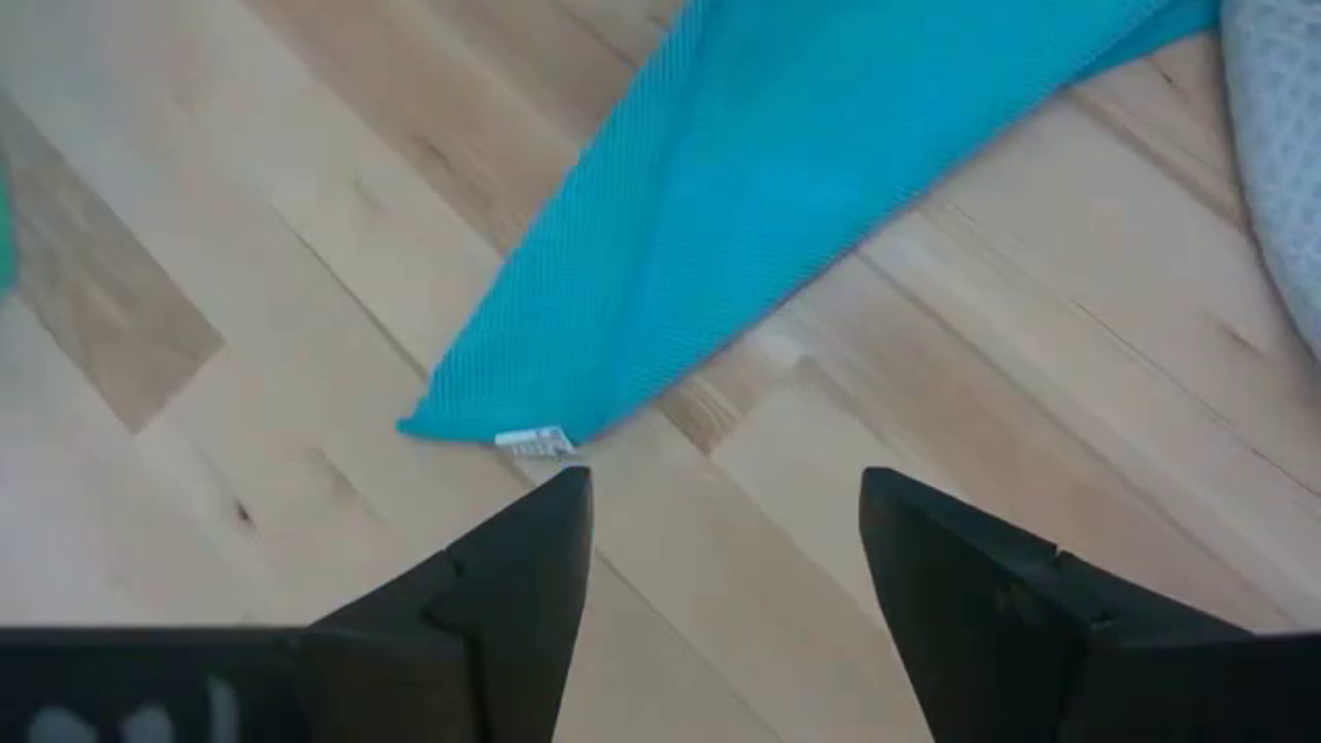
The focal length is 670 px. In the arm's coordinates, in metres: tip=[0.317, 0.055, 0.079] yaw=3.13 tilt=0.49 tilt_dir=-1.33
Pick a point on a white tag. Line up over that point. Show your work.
White tag: at (533, 438)
Where the gripper would land: (737, 472)
Error right in the image: about -0.061 m
Error up in the image: about 0.010 m
Image right, in the arm's axes = (cos(yaw), sin(yaw)) = (cos(3.13), sin(3.13)) = (-1.000, 0.012)
Image up, in the arm's axes = (-sin(yaw), cos(yaw)) = (-0.012, -1.000)
Move = error right * image right + error up * image up = -0.061 * (-1.000, 0.012) + 0.010 * (-0.012, -1.000) = (0.061, -0.011) m
New position = tip + move = (0.317, 0.055) + (0.061, -0.011) = (0.378, 0.044) m
Length of the move = sqrt(0.061^2 + (-0.011)^2) = 0.062 m
Lined up before the move (within 0.02 m)? 0.062 >= 0.02, so no
